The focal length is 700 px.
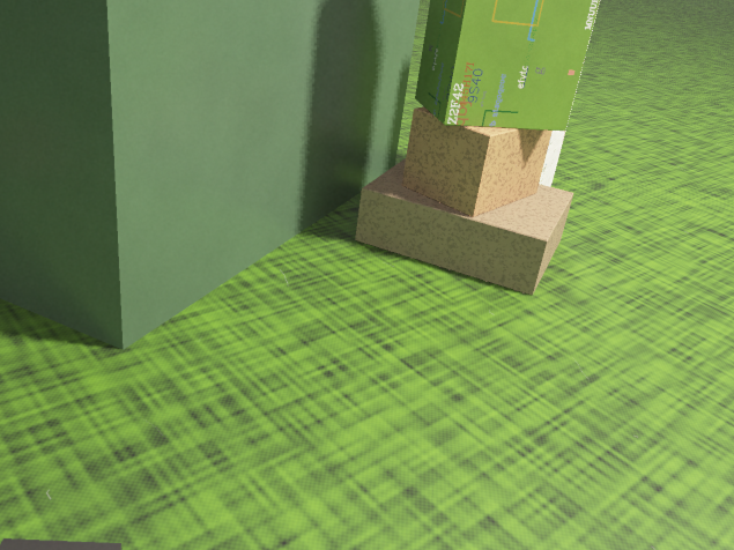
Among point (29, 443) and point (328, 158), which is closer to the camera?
point (29, 443)

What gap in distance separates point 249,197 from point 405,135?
383 mm

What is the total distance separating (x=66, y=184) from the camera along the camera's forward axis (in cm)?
35.7

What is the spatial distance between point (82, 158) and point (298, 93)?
0.573 ft

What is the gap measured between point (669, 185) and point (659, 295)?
0.954ft

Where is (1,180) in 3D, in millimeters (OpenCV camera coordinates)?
(-193, -50, 377)

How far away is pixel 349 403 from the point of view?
1.217 ft

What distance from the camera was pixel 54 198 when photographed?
0.364 metres

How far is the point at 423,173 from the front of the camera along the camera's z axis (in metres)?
0.519

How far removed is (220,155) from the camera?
41.6cm

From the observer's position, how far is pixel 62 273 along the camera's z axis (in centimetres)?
38.5

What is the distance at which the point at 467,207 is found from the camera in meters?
0.500

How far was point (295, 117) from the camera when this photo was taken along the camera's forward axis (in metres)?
0.484

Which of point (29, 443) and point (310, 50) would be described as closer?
point (29, 443)

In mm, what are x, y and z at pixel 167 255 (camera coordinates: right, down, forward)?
(-112, -11, 398)

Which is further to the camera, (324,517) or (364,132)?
(364,132)

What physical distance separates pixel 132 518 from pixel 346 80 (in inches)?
14.18
